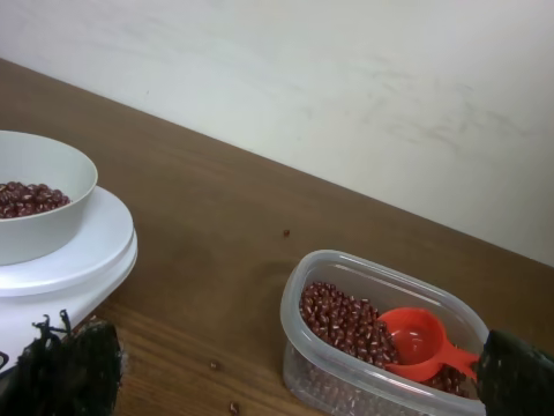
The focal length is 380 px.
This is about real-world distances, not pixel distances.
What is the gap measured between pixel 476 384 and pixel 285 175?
0.408 meters

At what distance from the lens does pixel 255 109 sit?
608 millimetres

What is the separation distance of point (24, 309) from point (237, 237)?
0.691ft

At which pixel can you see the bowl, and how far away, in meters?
[8, 224], 0.232 meters

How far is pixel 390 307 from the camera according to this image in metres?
0.317

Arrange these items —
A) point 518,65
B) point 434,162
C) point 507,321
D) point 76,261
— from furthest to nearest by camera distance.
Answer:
point 434,162
point 518,65
point 507,321
point 76,261

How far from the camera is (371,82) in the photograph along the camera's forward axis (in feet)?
1.787

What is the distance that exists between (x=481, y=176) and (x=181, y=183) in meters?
0.446

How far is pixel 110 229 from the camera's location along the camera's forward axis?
319 mm

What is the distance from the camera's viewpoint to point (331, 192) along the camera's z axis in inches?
23.61

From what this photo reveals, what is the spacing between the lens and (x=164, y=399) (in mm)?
251

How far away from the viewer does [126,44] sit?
615mm

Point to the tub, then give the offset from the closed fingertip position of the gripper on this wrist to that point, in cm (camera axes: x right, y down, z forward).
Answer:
(331, 370), offset (2.6, 6.3, 12.9)

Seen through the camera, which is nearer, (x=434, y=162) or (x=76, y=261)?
(x=76, y=261)

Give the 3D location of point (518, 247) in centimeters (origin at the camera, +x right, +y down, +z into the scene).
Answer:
(40.4, 6.7, 59.4)

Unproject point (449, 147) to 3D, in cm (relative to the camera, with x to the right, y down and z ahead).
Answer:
(26.4, -9.3, 55.4)

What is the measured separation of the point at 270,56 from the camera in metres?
0.567

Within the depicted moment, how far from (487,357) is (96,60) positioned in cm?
70.9

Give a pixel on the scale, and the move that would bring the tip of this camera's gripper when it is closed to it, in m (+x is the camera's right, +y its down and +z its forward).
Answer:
(67, 272), offset (-0.153, 0.010, 0.178)

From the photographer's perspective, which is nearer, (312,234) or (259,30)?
(312,234)
